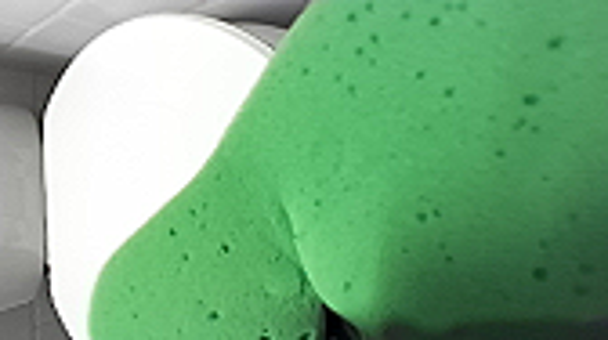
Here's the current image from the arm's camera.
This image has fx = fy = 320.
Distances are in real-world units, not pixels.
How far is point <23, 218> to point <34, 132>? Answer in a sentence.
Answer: The distance is about 5.6 inches.
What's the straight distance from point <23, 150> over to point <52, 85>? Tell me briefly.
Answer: About 10.0 inches apart.
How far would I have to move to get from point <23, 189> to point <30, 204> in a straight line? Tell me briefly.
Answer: Around 1.0 inches.
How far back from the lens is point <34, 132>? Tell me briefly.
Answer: About 20.5 inches.
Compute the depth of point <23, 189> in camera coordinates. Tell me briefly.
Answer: 19.7 inches from the camera.
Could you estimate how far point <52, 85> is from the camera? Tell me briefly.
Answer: Depth: 26.8 inches.
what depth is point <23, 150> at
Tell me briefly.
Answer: Roughly 19.8 inches from the viewpoint.
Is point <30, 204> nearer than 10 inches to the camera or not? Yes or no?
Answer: No
